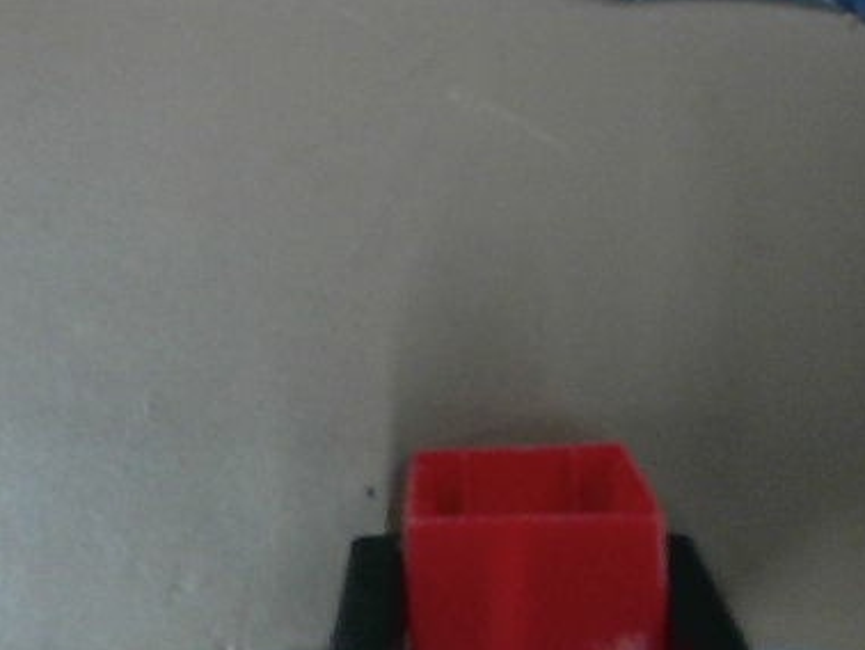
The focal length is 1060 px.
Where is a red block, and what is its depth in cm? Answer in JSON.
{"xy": [536, 543], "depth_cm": 12.8}
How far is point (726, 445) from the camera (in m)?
0.161
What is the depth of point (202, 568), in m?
0.160
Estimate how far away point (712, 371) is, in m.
0.160
